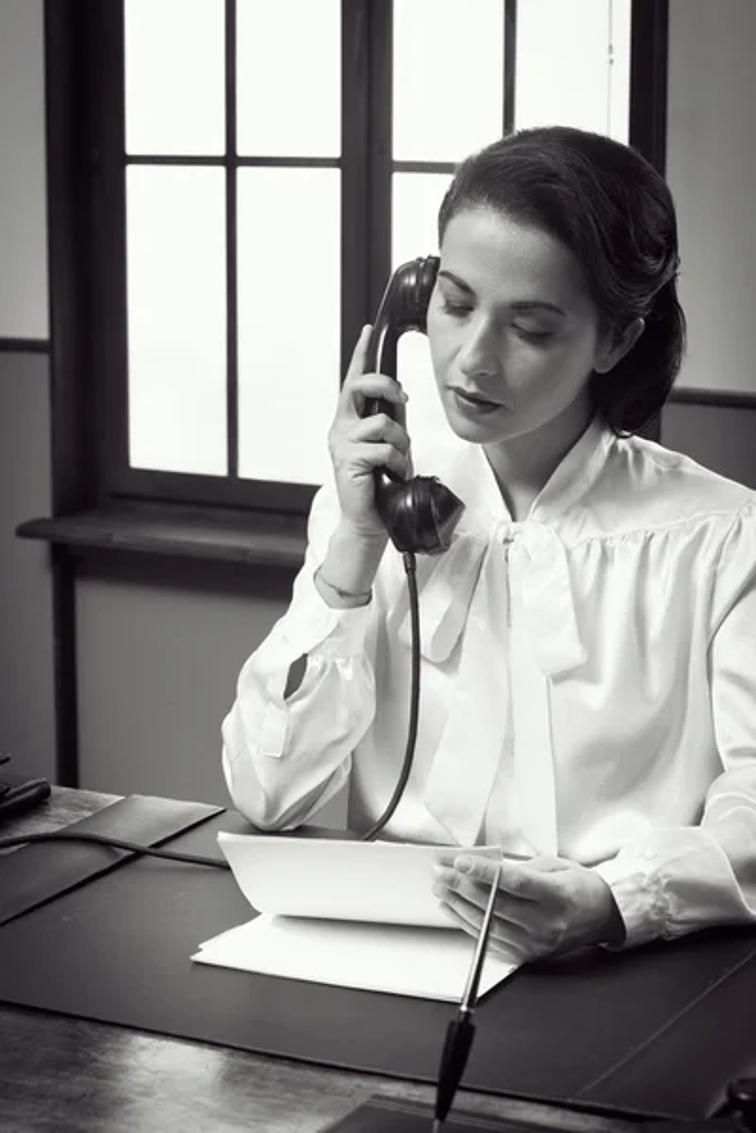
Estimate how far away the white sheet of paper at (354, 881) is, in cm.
230.4
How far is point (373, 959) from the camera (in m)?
2.274
